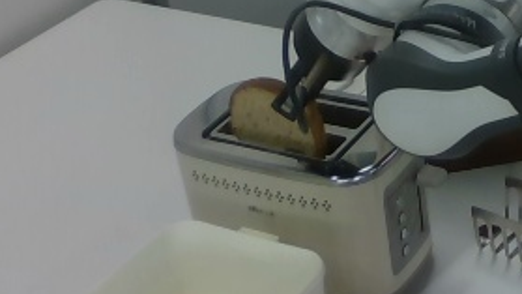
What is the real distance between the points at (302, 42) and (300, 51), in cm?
1.1
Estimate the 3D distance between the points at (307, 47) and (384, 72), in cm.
17.6
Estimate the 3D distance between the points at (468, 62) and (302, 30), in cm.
24.2
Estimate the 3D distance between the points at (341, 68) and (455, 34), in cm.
18.0
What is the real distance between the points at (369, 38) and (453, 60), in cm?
14.0
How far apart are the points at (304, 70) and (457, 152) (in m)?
0.222
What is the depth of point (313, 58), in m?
1.010
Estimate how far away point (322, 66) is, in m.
1.012
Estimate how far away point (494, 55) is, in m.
0.801
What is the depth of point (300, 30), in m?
1.013
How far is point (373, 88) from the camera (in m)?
0.863
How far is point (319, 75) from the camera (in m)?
1.025
